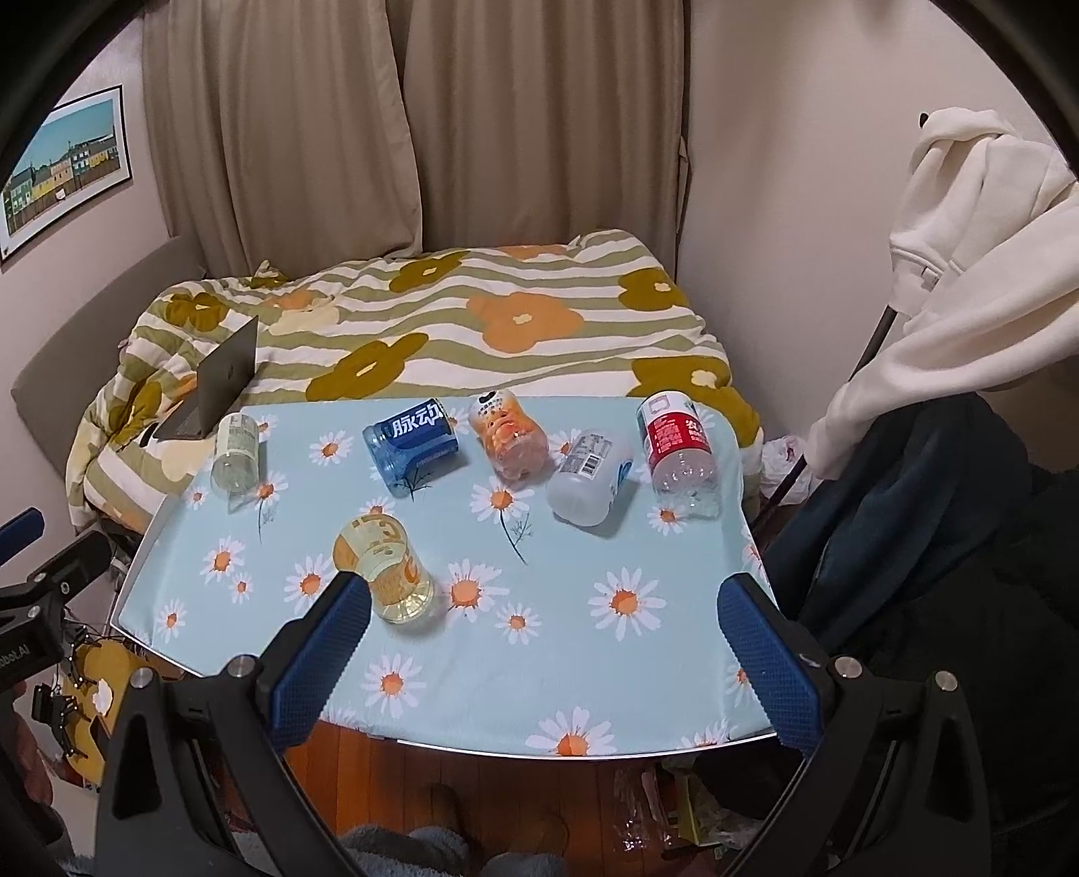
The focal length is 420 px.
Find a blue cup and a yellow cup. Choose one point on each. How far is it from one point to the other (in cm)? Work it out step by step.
Blue cup: at (411, 446), depth: about 39.4 cm
Yellow cup: at (384, 567), depth: about 28.9 cm
Offset in the image plane: about 9.5 cm
Depth offset = 39.4 - 28.9 = 10.5 cm
Distance = sqrt(offset in the image plane^2 + depth offset^2) = sqrt(9.5^2 + 10.5^2) = 14.2 cm
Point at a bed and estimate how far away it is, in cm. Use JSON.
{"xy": [431, 324], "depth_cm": 93.9}
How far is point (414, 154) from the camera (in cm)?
107.6
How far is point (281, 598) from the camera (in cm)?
32.7
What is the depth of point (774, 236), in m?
0.776
